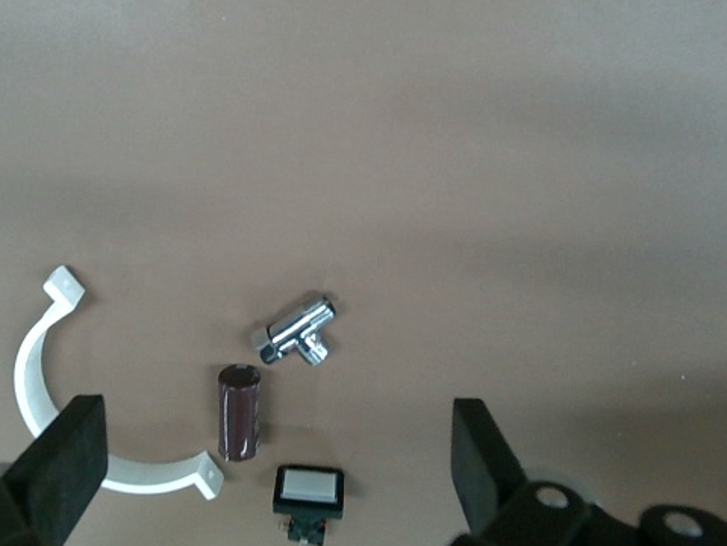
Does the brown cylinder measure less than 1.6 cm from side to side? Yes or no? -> No.
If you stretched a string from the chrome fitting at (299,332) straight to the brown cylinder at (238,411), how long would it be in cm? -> Best guess: 7.2 cm.
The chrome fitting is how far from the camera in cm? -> It's about 38.9 cm away.
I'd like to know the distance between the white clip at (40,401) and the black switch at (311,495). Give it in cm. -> Best guess: 20.8 cm.
